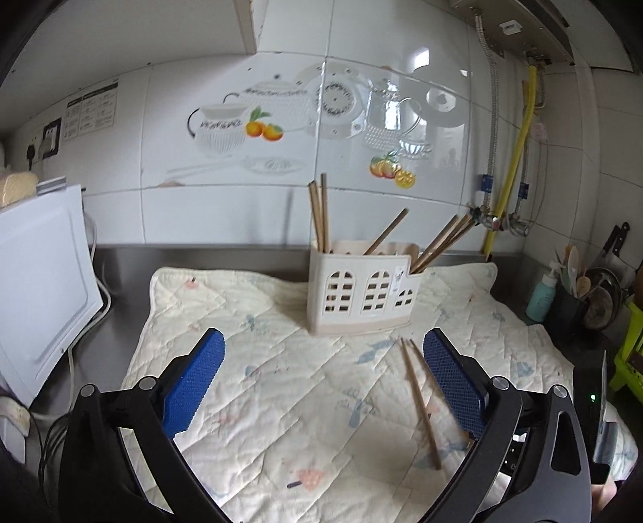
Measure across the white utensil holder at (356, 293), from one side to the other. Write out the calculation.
True size ≈ 15.4 cm
Edge pixels: (364, 241), (364, 332)
Apparent size = 332 - 241 = 91 px
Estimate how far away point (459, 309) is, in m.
0.495
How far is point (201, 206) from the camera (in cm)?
39.7
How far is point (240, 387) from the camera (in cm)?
27.1
